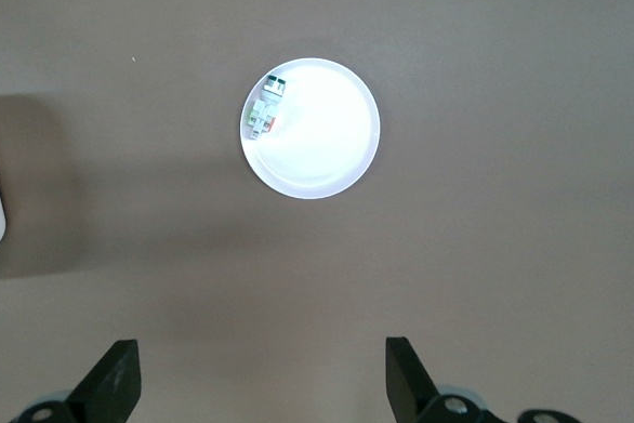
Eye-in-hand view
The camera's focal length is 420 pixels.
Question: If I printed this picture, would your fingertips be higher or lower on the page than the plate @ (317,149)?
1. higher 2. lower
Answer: 2. lower

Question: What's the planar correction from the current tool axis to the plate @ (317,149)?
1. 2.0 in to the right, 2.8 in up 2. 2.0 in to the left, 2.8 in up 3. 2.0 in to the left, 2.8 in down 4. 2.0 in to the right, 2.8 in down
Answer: 1. 2.0 in to the right, 2.8 in up

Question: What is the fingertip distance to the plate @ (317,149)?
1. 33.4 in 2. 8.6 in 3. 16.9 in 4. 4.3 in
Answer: 3. 16.9 in

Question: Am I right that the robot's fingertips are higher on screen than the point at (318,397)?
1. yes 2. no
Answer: 1. yes

